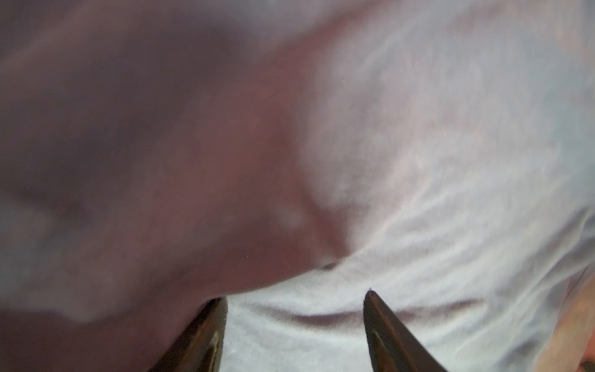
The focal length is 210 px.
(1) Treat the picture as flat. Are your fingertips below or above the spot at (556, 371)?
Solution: above
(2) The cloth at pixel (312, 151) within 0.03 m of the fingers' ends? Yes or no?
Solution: no
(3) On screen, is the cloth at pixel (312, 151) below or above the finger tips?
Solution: above
